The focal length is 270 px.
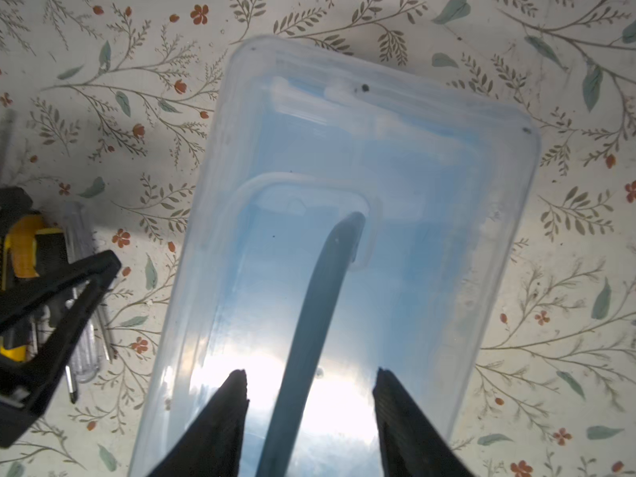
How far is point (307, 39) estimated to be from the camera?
228 millimetres

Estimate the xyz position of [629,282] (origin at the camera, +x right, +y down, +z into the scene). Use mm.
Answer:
(267, 35, 236)

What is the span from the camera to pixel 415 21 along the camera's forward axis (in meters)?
0.225

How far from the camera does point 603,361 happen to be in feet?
0.791

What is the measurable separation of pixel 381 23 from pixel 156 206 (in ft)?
0.818

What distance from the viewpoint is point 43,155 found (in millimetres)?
242

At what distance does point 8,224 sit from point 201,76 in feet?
0.578

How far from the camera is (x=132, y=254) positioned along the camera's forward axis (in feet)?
0.809

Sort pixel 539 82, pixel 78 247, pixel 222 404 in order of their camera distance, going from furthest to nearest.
pixel 78 247, pixel 539 82, pixel 222 404

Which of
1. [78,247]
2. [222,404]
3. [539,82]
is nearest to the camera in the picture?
[222,404]

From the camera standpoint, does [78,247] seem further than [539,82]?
Yes

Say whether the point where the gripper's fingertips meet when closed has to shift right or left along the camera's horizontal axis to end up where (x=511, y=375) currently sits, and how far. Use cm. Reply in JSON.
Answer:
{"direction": "right", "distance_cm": 17.6}

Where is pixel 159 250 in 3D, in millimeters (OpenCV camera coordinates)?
(-147, 10, 246)

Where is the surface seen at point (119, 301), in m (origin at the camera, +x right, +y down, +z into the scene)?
(-0.187, 0.055, 0.250)

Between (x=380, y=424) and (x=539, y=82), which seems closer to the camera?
(x=380, y=424)

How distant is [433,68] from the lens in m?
0.227

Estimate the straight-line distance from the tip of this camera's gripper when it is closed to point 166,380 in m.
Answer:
0.226

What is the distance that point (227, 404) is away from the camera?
0.076 metres

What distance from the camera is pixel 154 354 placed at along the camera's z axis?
0.253m

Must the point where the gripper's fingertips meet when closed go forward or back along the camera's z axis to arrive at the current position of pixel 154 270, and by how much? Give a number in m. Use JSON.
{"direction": "forward", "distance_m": 0.152}

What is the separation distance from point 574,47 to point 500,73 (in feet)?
0.203

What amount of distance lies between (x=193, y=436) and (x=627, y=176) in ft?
1.137

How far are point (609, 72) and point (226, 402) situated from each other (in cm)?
35.1

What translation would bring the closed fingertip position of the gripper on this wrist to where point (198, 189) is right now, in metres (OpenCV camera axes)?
(-0.106, -0.090, 0.145)

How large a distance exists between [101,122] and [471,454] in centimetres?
44.1

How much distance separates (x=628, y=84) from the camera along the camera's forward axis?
224 millimetres
